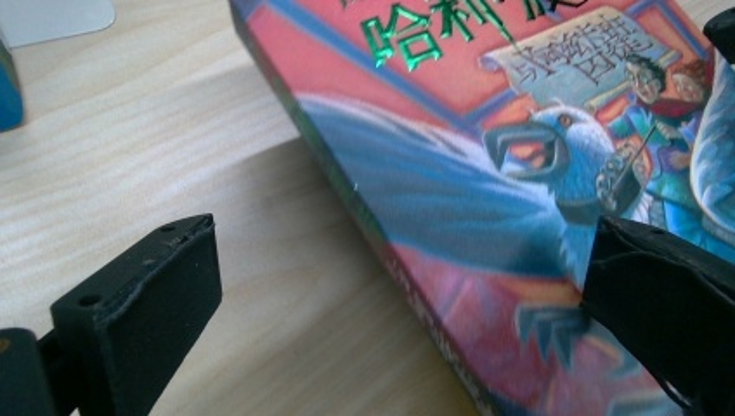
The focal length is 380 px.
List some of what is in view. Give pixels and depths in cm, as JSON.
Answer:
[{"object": "cover", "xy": [486, 130], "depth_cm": 11.4}]

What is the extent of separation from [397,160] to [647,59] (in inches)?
4.41

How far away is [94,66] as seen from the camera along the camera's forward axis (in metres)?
0.156

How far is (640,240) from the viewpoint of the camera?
0.237 ft

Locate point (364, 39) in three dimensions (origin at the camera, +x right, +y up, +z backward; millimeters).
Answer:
(-1, 54, -119)

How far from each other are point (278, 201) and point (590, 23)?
14.0 cm

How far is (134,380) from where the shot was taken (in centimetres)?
6.1

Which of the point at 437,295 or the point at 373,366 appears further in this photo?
the point at 373,366

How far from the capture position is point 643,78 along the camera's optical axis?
5.38 inches

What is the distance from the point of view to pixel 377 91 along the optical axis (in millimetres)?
113

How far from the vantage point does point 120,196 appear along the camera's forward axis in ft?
0.459

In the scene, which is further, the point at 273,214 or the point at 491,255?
the point at 273,214

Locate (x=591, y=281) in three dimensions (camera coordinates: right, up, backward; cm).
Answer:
(5.0, -1.6, -8.3)

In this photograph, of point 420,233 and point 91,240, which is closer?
point 420,233

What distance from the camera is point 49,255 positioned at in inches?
5.00

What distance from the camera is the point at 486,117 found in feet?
0.381

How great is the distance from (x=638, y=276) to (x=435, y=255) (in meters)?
0.043

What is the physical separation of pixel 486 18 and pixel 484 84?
0.029 m
